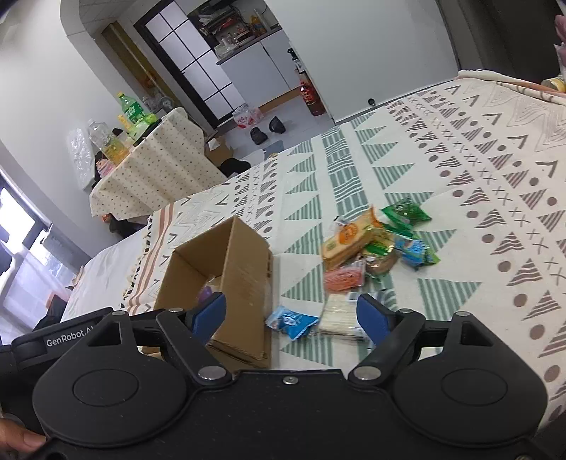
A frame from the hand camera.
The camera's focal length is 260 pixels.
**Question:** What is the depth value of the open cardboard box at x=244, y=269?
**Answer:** It's roughly 12.9 inches from the lens.

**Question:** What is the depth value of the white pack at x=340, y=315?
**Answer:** It's roughly 10.8 inches from the lens.

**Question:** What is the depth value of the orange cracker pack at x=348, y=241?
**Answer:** It's roughly 12.9 inches from the lens.

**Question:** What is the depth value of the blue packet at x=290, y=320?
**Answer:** It's roughly 11.8 inches from the lens.

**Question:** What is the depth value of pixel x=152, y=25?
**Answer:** It's roughly 83.8 inches from the lens.

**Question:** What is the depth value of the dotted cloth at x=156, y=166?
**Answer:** It's roughly 34.3 inches from the lens.

